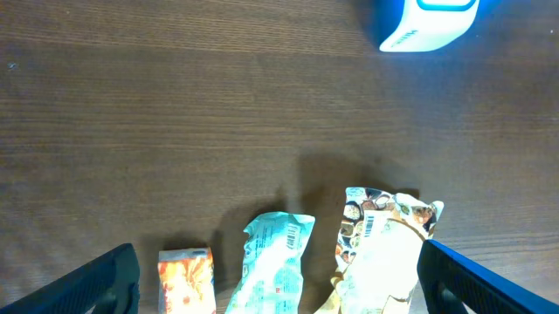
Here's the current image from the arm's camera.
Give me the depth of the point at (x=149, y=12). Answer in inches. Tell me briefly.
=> The point at (x=149, y=12) sits 11.1 inches from the camera.
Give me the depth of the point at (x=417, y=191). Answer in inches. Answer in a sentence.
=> Seen from the camera, the point at (x=417, y=191) lies at a depth of 14.3 inches.
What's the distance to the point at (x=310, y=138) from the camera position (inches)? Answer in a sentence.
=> The z-distance from the camera to the point at (x=310, y=138) is 12.8 inches.
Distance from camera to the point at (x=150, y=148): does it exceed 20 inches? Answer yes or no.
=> No
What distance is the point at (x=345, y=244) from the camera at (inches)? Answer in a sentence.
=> The picture puts the point at (x=345, y=244) at a depth of 11.5 inches.
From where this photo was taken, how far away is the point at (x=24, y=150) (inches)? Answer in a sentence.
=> From the lens, the point at (x=24, y=150) is about 10.4 inches away.
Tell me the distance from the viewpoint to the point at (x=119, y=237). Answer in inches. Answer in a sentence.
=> The picture puts the point at (x=119, y=237) at a depth of 11.2 inches.
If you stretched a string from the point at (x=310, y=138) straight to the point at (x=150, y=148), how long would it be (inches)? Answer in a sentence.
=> The distance separating the point at (x=310, y=138) and the point at (x=150, y=148) is roughly 6.8 inches.
